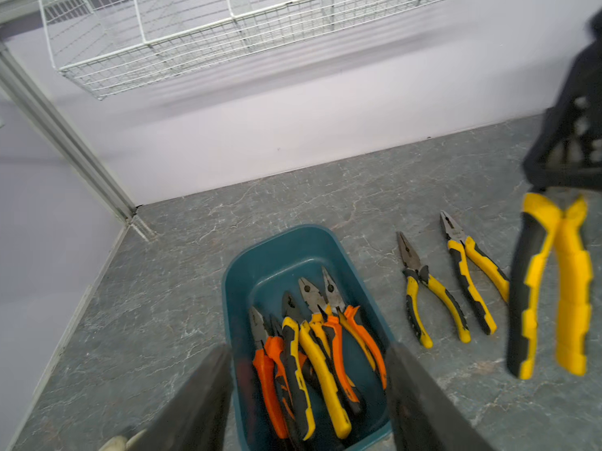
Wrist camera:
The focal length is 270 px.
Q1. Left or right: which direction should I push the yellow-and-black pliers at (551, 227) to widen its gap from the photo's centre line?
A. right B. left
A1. A

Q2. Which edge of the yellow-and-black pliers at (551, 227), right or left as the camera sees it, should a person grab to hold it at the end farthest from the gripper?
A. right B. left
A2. A

